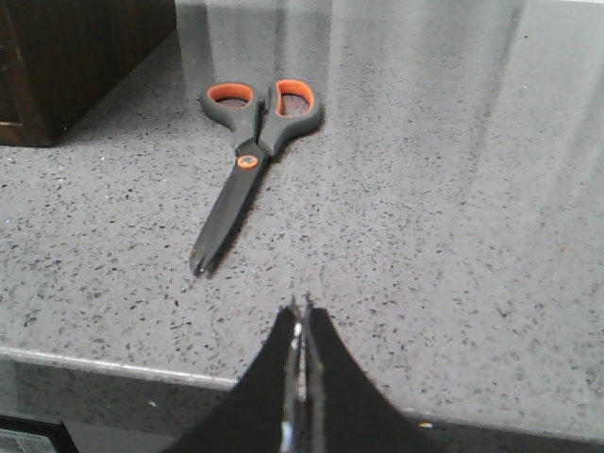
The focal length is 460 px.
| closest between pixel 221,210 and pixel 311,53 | pixel 221,210 |
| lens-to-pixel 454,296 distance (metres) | 0.180 |
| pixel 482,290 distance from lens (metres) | 0.184 |
